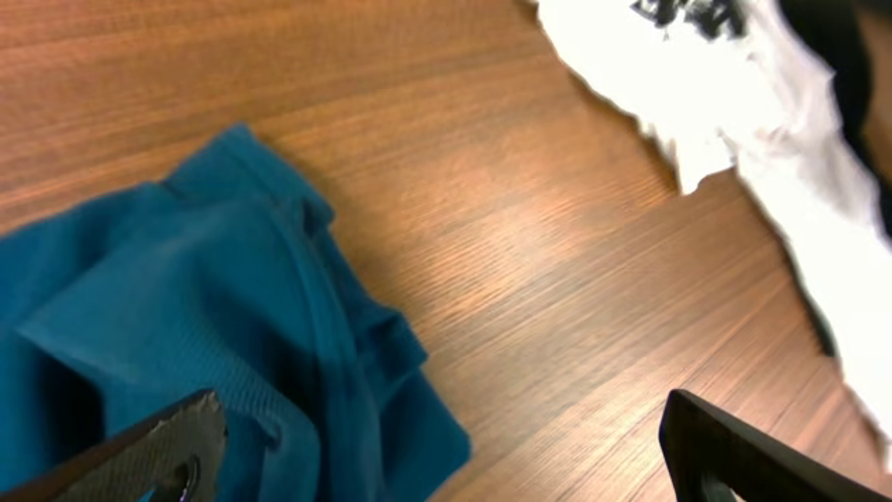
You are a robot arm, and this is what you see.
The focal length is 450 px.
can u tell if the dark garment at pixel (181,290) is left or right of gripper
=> left
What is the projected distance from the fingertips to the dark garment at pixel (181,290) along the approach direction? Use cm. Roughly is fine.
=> roughly 9cm
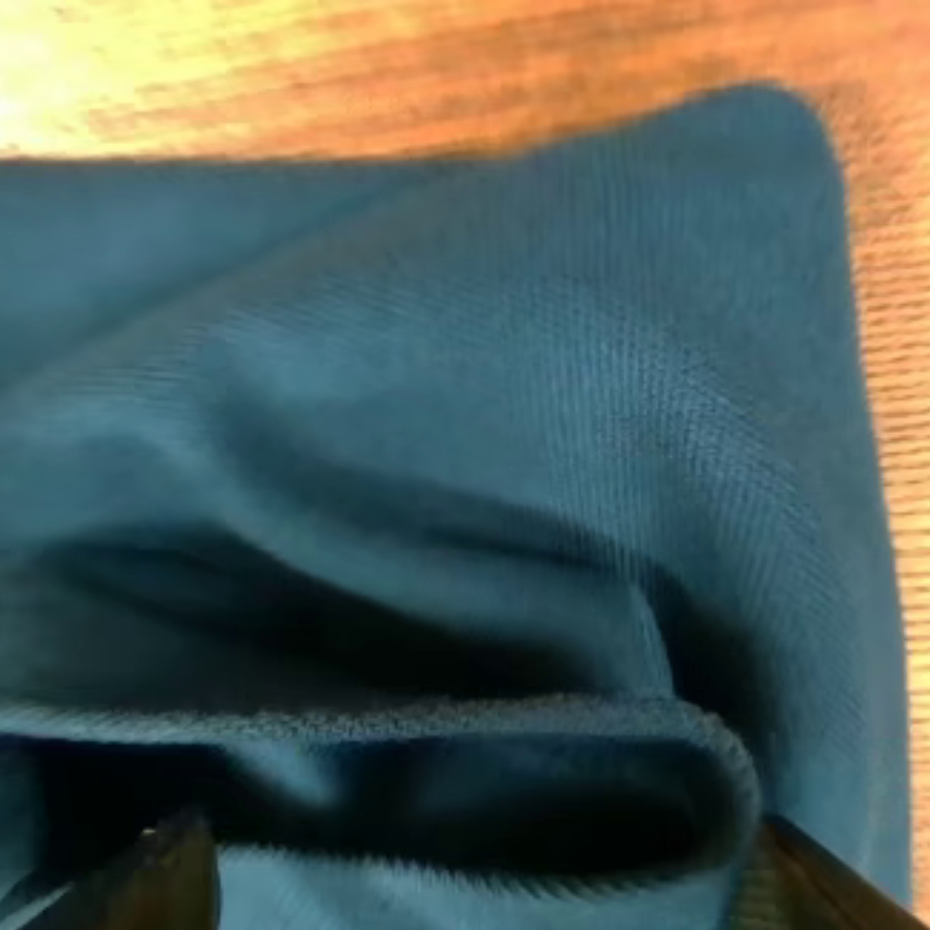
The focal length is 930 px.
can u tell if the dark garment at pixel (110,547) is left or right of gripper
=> left
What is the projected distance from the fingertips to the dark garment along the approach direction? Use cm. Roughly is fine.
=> roughly 7cm
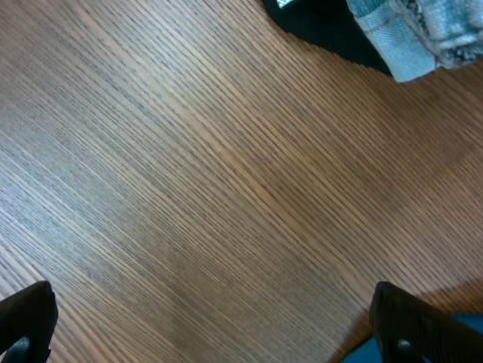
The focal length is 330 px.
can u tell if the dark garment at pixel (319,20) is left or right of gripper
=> right
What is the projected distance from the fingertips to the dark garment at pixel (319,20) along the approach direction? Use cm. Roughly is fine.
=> roughly 10cm
